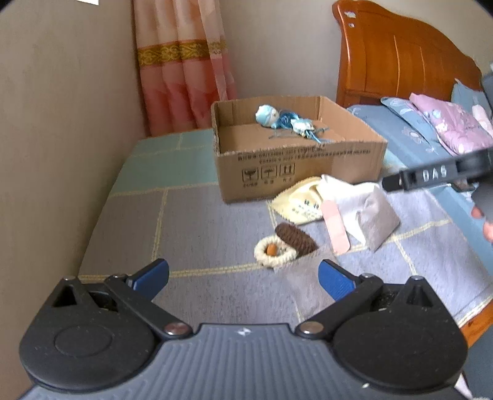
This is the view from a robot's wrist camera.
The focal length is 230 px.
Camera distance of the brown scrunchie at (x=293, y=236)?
22.9 cm

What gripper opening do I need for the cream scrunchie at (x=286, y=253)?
3.7 cm

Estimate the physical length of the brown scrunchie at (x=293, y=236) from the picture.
4.5 cm

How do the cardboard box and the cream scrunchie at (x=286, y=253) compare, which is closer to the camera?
the cream scrunchie

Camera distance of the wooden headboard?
84.8 cm

